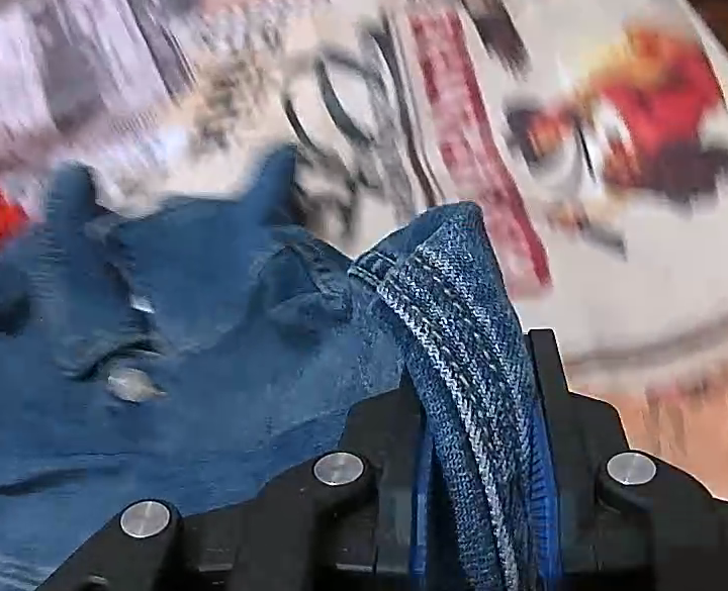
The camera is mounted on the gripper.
(1) In this picture, how far from the camera is pixel (606, 532), in millimeters? Tell me briefly.
Solution: Around 68 mm.
(2) Which has the larger depth value, pixel (192, 70) or pixel (276, 93)? Tell me briefly.
Solution: Pixel (192, 70) is the more distant one.
(3) Need to know the nearer one: pixel (294, 109) or pixel (134, 356). Tell me briefly.
Solution: Pixel (134, 356) sits closer.
(4) Estimate the camera's range to pixel (640, 298). (in millimeters) Tell me briefly.
Solution: Approximately 300 mm.
(5) Could you work out the distance between pixel (606, 532) and pixel (192, 70), in millimeters? Tell me briefly.
Solution: It comes to 549 mm.
(6) what depth is pixel (640, 212) at
(in millimeters) Tell me briefly.
Solution: Close to 339 mm.
(7) Give an estimate of the distance between pixel (640, 212) and pixel (276, 93). (in millimeters) Tell me briefly.
Solution: I'd say 276 mm.
